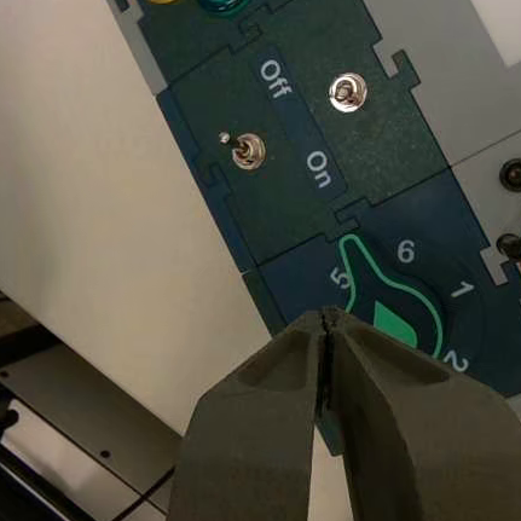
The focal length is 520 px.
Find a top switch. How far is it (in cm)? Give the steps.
Pixel: (347, 92)
Edges: (348, 73), (348, 113)
Size in the image = 113 − 73 = 40 px
Actual size ≈ 1.7 cm
Distance = focal length × actual size ÷ size in the image = 520 × 1.7 ÷ 40 = 22.1 cm
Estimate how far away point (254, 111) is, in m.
0.24
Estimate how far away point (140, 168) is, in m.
0.37
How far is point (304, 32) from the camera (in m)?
0.23
